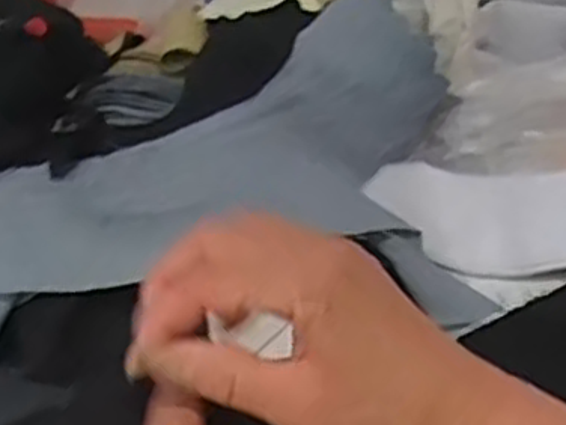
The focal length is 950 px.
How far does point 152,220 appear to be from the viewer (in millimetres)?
517

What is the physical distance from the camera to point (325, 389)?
31.0 cm

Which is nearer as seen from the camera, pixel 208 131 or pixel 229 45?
pixel 208 131

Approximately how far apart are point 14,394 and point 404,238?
0.225m

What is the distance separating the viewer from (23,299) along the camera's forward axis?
51.7cm

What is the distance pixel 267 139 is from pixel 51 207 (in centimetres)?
12.2

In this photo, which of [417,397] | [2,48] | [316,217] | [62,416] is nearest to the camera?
[417,397]

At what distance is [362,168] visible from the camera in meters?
0.567

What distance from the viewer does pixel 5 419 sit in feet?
1.580

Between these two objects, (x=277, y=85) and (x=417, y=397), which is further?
(x=277, y=85)

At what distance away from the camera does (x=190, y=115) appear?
2.089 feet

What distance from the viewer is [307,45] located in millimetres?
598

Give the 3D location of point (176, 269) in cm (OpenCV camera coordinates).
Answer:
(-3.8, 2.0, 34.4)

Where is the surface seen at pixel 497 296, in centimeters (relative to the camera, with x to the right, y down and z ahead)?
(12.6, 4.9, 55.3)

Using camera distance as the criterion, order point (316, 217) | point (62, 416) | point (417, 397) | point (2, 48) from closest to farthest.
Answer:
point (417, 397), point (62, 416), point (316, 217), point (2, 48)

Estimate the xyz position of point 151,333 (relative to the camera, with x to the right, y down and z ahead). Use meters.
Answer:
(-0.045, 0.042, 0.328)

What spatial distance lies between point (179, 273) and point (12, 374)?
0.646ft

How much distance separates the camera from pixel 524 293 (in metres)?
0.550

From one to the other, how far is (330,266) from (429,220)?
27.7 cm

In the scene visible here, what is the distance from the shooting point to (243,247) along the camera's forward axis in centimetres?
33.3

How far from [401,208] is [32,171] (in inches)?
8.71

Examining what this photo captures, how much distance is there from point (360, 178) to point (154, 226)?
128 mm

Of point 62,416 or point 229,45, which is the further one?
point 229,45
